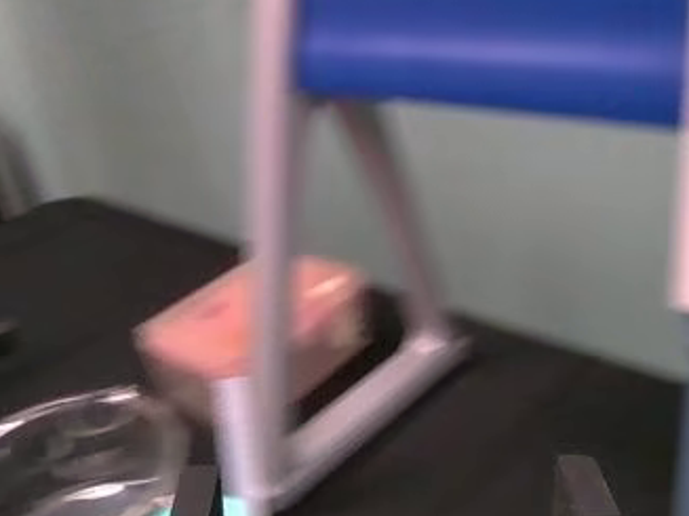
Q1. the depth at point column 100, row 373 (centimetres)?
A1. 57.1

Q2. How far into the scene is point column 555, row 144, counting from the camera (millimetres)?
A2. 777

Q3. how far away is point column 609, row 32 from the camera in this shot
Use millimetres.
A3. 268

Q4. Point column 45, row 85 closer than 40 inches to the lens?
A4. No

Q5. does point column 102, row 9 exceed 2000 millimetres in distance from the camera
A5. No

